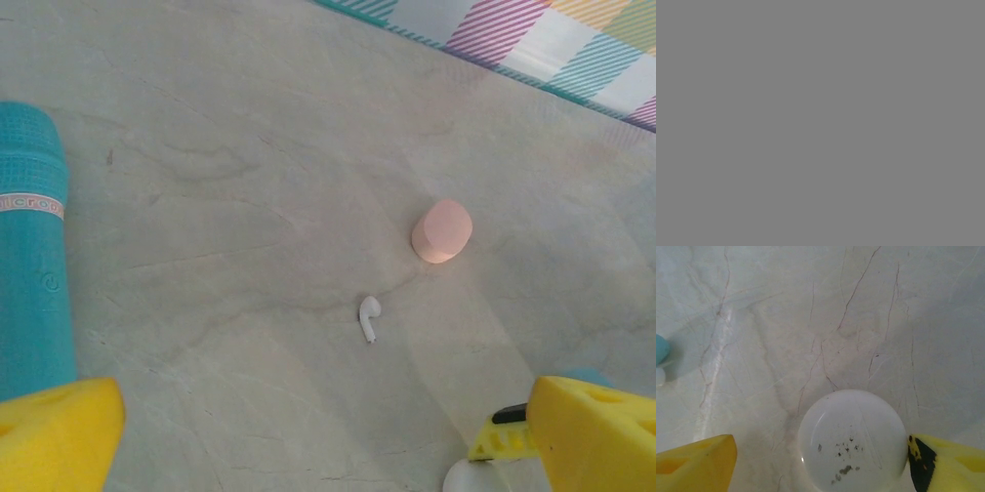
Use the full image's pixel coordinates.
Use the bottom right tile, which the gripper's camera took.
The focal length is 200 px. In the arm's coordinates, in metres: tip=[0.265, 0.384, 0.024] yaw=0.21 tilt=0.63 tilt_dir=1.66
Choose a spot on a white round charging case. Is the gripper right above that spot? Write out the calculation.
White round charging case: pixel (852, 437)
Going straight down, the gripper lands at: (821, 445)
Error right in the image ~ 0.012 m
Error up in the image ~ 0.006 m
Image right, in the arm's axes = (cos(yaw), sin(yaw)) = (cos(0.21), sin(0.21)) = (0.978, 0.208)
Image up, in the arm's axes = (-sin(yaw), cos(yaw)) = (-0.208, 0.978)
Move = error right * image right + error up * image up = 0.012 * (0.978, 0.208) + 0.006 * (-0.208, 0.978) = (0.010, 0.008) m
New position = tip + move = (0.265, 0.384) + (0.010, 0.008) = (0.275, 0.392) m
Distance to move = sqrt(0.010**2 + 0.008**2) = 0.013 m
Lined up (within 0.02 m)? 0.013 < 0.02, so yes
